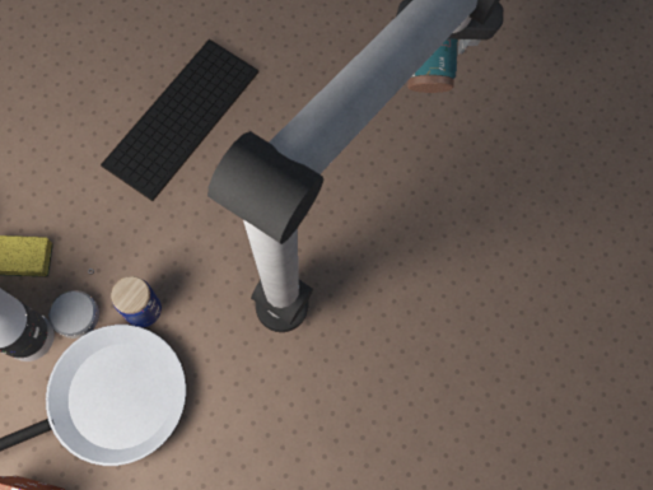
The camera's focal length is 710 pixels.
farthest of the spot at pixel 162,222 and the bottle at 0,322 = the spot at pixel 162,222
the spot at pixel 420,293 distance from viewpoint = 1.367 metres
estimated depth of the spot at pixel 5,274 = 1.308 metres
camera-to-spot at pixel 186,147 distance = 1.404 metres
